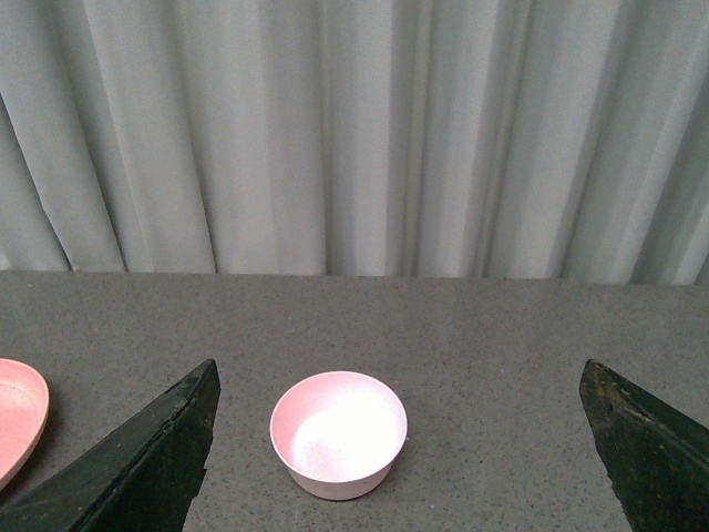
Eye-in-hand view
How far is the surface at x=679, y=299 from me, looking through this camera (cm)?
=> 64.5 centimeters
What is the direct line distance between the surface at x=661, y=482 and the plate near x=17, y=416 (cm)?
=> 55.6 centimeters
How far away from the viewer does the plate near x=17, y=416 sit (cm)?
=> 44.7 centimeters
